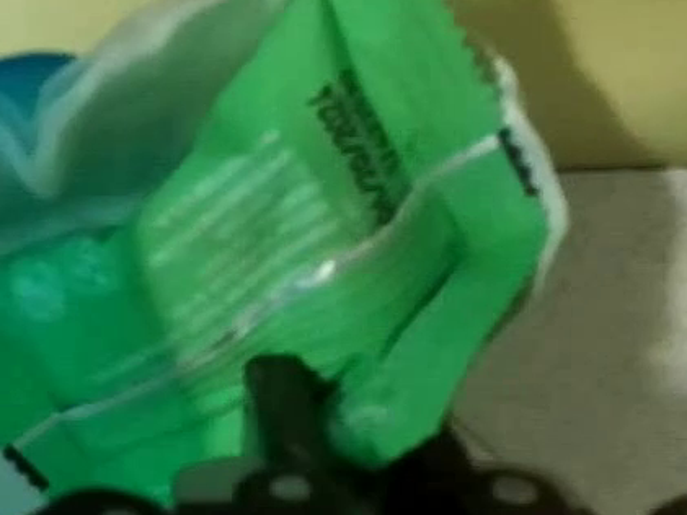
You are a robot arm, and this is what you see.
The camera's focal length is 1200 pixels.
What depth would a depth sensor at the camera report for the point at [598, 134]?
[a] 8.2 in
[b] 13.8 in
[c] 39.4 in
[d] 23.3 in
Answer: a
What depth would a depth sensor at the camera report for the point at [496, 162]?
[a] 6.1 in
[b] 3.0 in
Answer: a
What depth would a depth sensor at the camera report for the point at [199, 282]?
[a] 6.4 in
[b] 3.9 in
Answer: a
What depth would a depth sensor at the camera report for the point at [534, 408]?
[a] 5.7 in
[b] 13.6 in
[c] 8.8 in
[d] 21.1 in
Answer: c
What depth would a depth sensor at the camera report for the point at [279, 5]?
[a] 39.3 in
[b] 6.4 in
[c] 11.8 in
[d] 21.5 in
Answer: b
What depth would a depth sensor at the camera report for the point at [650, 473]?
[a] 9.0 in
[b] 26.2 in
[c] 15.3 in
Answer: a
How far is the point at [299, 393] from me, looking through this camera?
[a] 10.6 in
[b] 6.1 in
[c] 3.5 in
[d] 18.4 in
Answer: b
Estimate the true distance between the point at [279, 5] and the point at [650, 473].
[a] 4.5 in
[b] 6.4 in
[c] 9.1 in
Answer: a
